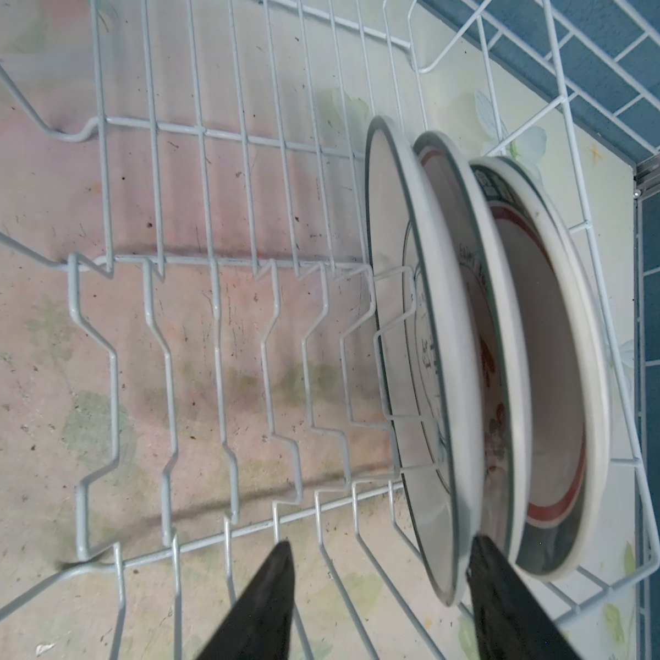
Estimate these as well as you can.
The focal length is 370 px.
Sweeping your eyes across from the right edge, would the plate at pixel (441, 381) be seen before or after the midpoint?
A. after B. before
B.
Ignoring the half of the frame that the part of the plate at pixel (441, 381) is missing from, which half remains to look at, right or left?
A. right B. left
A.
